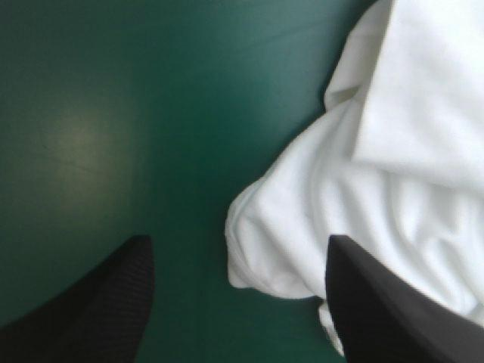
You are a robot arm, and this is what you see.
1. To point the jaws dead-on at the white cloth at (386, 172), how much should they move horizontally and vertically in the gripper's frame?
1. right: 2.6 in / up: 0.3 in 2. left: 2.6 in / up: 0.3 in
1
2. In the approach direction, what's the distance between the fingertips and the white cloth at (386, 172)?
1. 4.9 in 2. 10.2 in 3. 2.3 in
3
